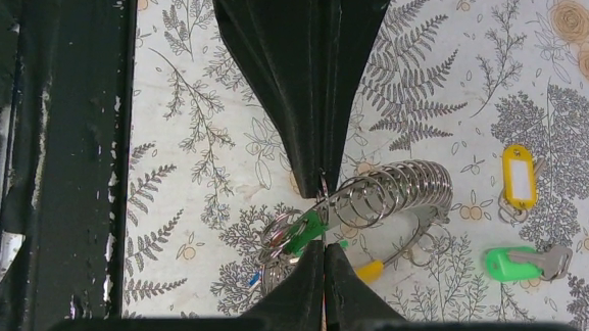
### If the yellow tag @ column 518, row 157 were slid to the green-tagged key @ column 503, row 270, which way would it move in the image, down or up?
Down

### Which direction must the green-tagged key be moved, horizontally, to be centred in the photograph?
Left

